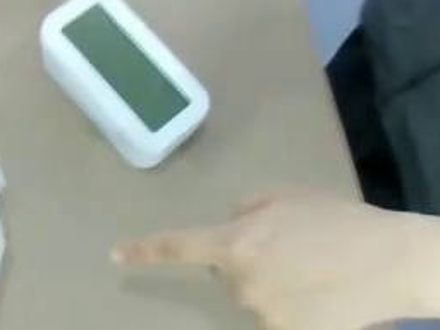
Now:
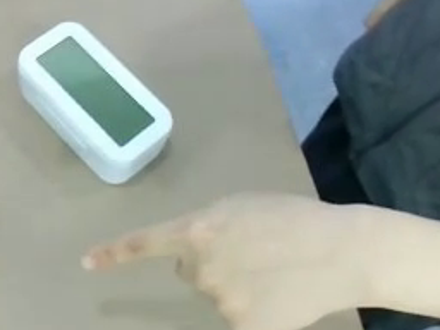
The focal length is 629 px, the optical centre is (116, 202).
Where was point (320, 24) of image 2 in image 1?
out of view
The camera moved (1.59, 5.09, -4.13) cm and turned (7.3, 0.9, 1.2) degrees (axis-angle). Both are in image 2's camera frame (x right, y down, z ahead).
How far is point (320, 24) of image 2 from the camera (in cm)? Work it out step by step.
Match in image 1: out of view, so can't triangulate
Depth by eye ≈ 177.3 cm
